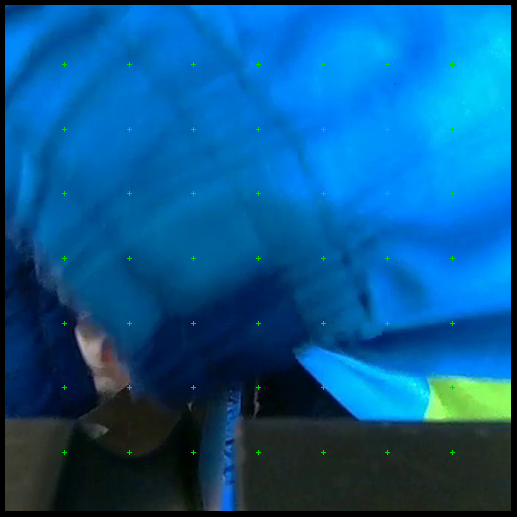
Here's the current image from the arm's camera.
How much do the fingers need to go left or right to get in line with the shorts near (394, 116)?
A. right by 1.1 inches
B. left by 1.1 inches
A. right by 1.1 inches
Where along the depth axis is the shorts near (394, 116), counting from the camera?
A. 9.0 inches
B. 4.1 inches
B. 4.1 inches
